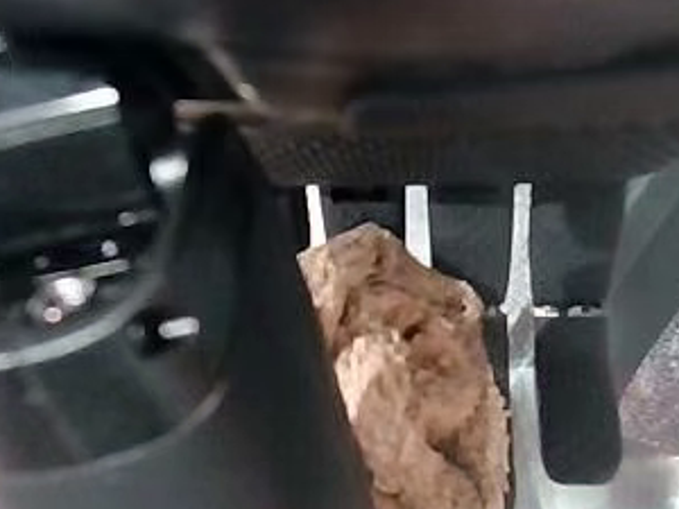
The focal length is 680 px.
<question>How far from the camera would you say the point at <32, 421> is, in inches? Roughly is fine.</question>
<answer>about 2 inches</answer>
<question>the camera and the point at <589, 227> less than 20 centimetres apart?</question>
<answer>yes</answer>
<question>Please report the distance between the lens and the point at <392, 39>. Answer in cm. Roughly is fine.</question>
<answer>about 5 centimetres</answer>
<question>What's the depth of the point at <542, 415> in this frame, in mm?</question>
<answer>about 130 millimetres</answer>
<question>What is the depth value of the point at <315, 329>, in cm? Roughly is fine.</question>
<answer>about 7 centimetres</answer>
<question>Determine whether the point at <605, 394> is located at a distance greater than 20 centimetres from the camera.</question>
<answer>no</answer>
